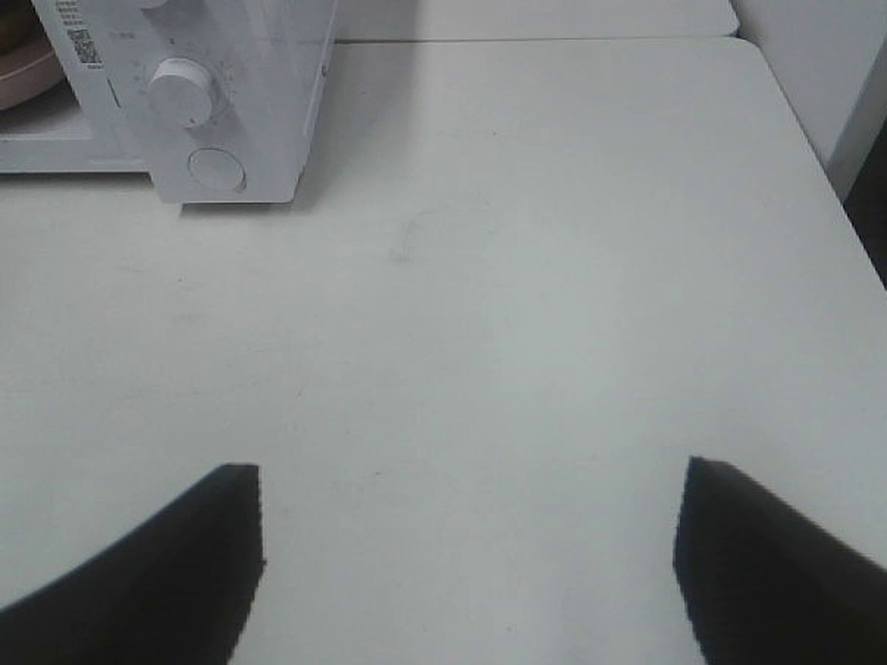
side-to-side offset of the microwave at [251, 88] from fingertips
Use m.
0.127 m left, more or less.
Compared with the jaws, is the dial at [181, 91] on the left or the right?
Left.
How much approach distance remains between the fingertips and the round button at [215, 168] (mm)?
Close to 408 mm.
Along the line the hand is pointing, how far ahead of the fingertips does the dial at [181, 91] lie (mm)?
It's 362 mm.
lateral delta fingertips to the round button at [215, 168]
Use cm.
16.5 cm left or so.
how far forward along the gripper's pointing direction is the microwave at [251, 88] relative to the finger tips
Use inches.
15.0 in more.
